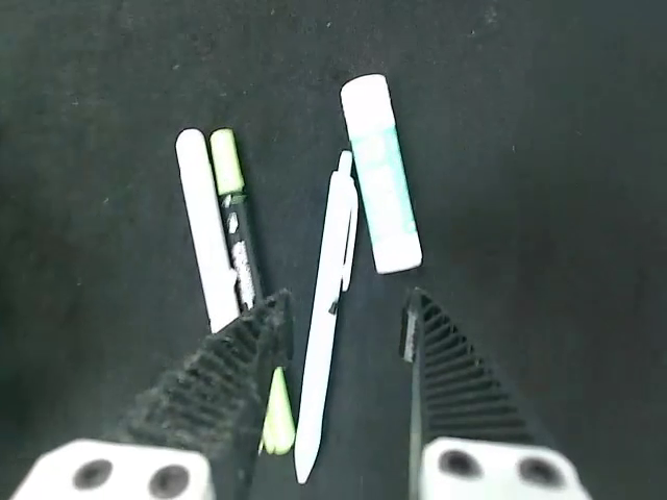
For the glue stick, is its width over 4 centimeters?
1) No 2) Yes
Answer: 1) No
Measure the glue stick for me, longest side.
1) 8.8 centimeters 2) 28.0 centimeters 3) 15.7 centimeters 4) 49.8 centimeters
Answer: 1) 8.8 centimeters
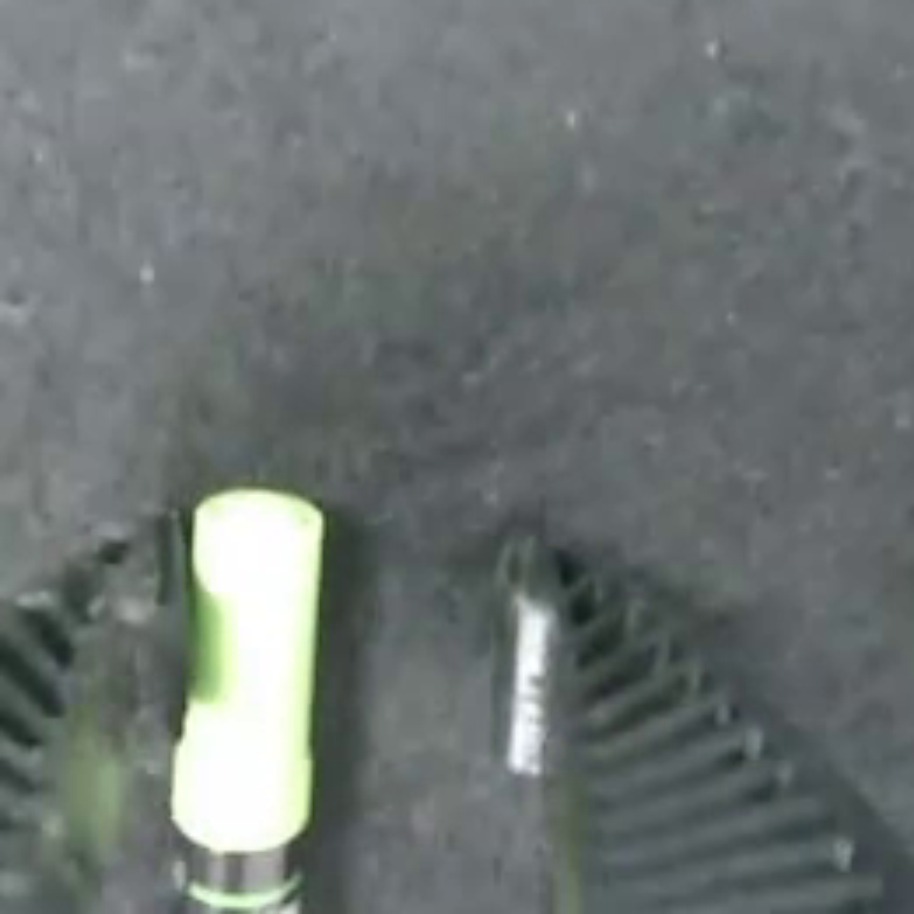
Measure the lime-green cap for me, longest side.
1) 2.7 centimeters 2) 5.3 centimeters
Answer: 1) 2.7 centimeters
